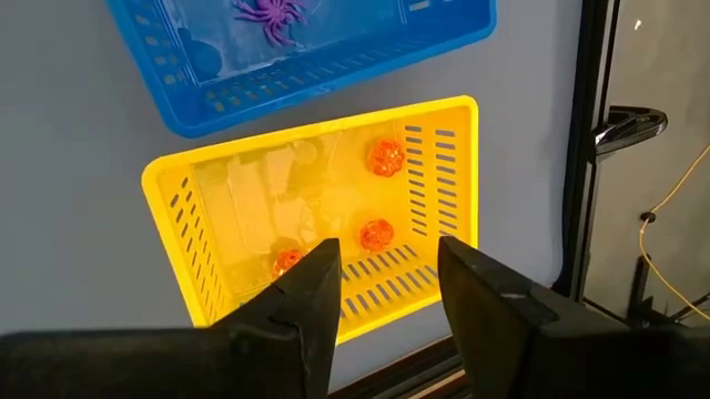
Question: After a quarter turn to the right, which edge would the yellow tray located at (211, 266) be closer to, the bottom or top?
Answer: top

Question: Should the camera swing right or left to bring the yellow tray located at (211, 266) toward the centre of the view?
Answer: left

